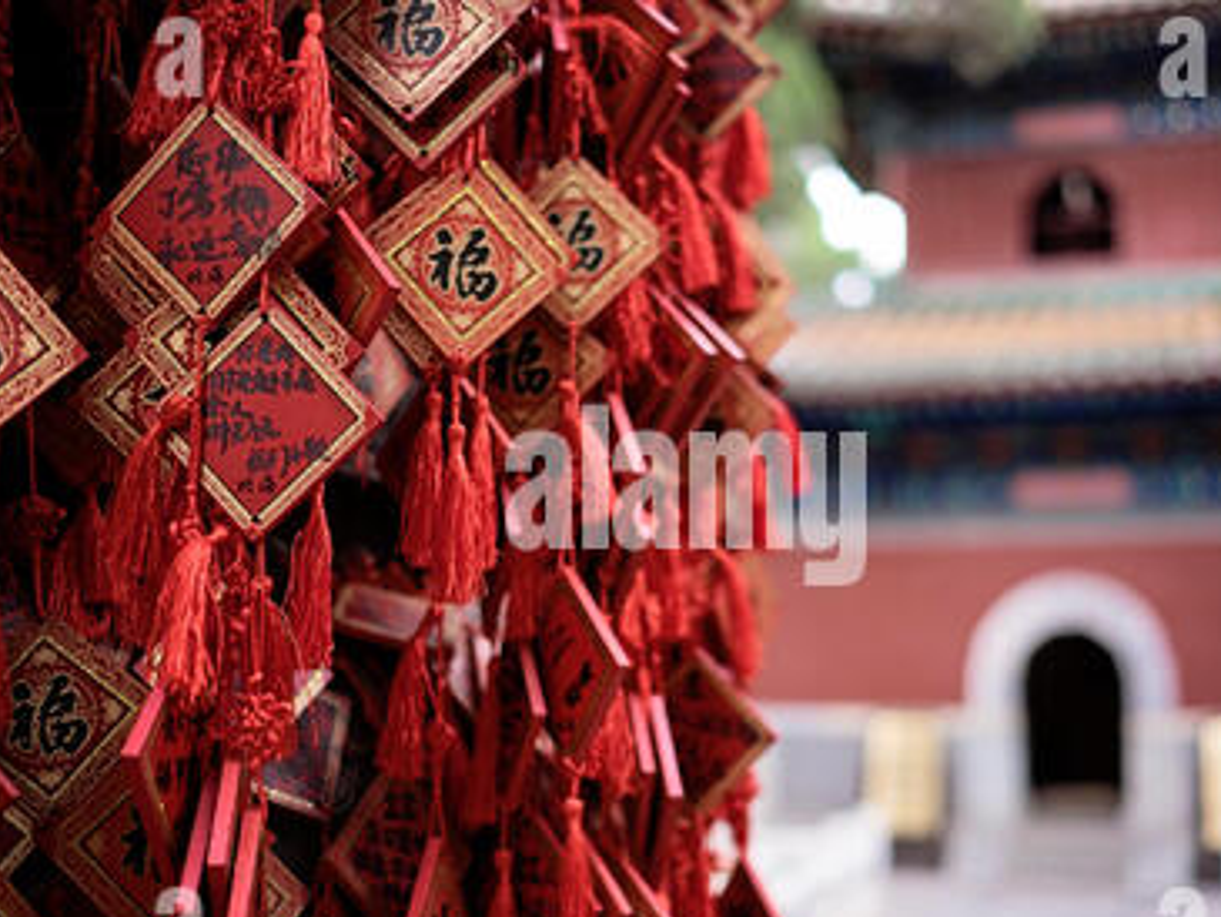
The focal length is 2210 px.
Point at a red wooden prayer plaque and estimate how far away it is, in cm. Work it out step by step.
Pixel: (272, 420)
Edges: (252, 537), (292, 319)
Size in pixels = sqrt((292 - 252)^2 + (537 - 319)^2) = 222 px
Actual size: about 10.1 cm
Distance from the camera = focal length * actual size / size in pixels = 2210 * 10.1 / 222 = 100.5 cm
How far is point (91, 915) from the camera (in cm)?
104.6
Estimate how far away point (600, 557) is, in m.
1.098
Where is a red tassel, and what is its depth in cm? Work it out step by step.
Pixel: (138, 527)
Edges: (128, 640), (165, 406)
Size in pixels = sqrt((165 - 128)^2 + (640 - 406)^2) = 237 px
Actual size: about 10.8 cm
Distance from the camera = focal length * actual size / size in pixels = 2210 * 10.8 / 237 = 100.7 cm
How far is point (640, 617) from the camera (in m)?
1.111
